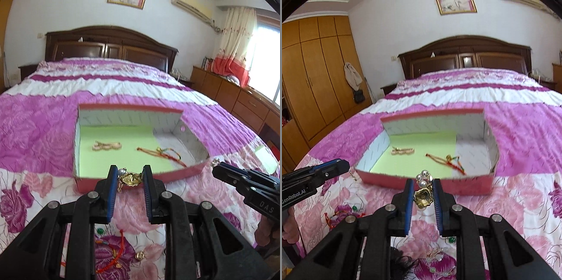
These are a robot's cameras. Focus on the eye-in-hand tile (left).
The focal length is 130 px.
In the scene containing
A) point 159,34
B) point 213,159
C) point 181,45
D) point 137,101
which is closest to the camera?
point 213,159

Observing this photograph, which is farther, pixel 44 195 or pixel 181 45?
pixel 181 45

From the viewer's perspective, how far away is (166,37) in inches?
65.16

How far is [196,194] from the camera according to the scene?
9.39 inches

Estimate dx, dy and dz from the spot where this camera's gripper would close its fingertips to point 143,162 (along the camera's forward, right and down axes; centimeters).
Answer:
(15.0, 1.8, 1.6)

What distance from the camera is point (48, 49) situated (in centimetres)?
120.2

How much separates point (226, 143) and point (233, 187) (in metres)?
0.25

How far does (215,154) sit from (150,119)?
229 millimetres

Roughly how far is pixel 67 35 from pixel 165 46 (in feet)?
4.93

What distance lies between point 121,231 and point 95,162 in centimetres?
14.3

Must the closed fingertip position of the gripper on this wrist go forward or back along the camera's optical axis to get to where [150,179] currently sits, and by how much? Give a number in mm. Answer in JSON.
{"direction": "back", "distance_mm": 32}

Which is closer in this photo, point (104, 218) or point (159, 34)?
point (104, 218)

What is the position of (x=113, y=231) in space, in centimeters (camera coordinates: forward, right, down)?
(15.4, -3.5, 13.2)

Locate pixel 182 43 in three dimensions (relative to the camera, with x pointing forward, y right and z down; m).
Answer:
(1.767, 0.779, -1.667)

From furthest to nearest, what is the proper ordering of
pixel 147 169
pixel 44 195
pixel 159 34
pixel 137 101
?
pixel 159 34
pixel 137 101
pixel 44 195
pixel 147 169

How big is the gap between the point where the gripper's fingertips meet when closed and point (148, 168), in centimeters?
2.6

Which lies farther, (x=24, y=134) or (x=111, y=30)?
(x=111, y=30)

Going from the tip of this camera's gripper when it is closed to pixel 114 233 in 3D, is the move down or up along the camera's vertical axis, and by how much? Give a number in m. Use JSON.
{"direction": "down", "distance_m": 0.102}

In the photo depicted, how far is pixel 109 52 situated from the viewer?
1.51 metres

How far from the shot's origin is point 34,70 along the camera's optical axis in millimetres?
1099

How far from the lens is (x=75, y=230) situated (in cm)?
4.5

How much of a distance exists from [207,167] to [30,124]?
0.47 m

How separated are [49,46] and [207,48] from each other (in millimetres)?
2779

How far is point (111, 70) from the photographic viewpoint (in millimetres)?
1091

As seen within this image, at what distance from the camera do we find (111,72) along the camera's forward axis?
0.98 meters

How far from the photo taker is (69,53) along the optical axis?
131.9 cm

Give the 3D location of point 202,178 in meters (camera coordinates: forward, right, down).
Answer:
(0.277, 0.148, 0.091)
